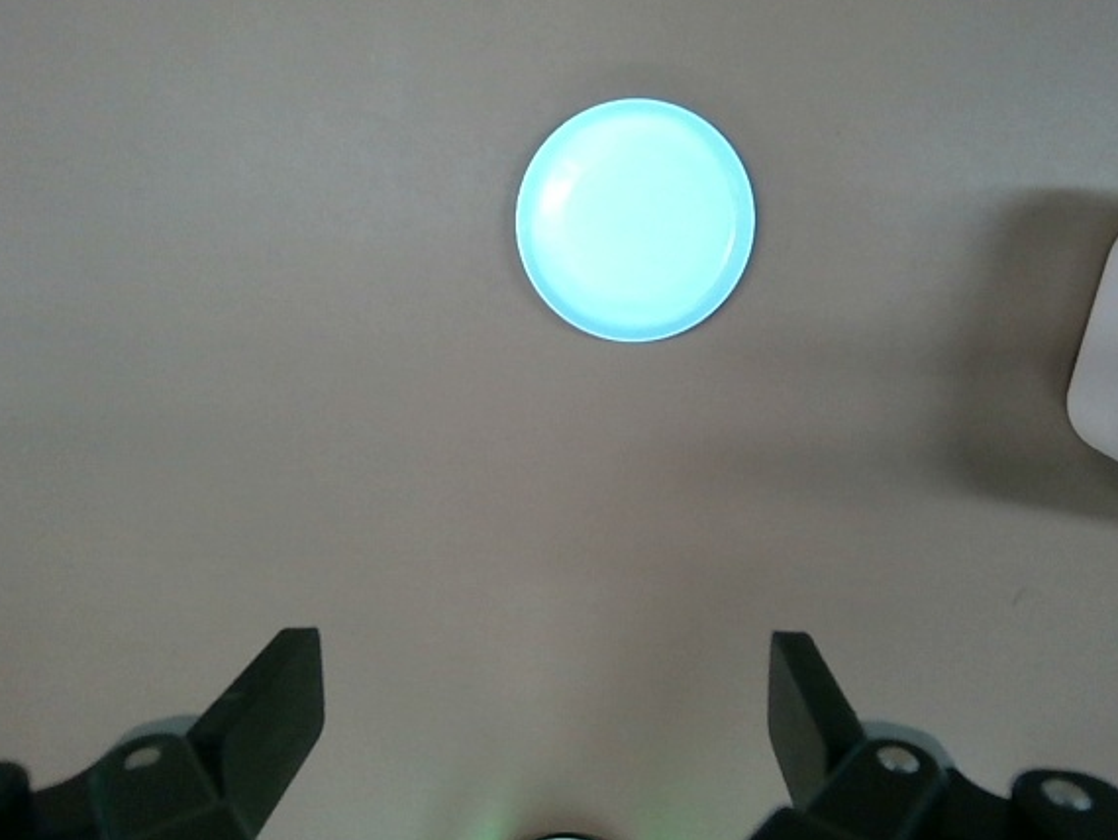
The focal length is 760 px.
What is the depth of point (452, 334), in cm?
63.1
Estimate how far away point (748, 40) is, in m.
0.58
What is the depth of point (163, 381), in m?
0.65
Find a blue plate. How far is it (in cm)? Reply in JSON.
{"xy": [636, 210], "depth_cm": 60.1}
